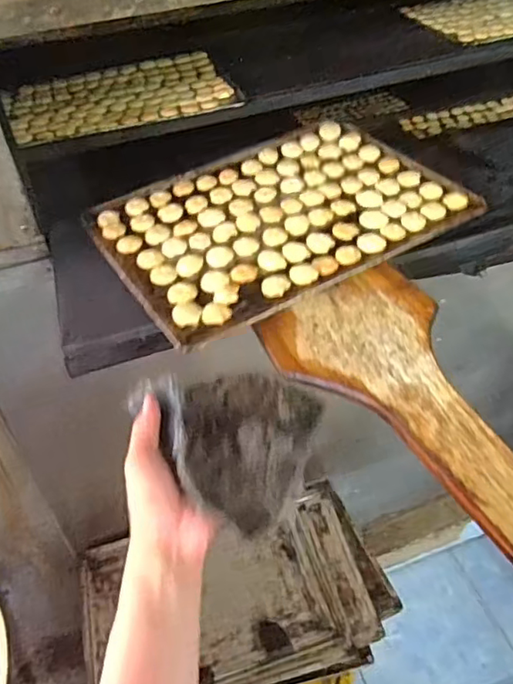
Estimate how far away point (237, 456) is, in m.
0.517
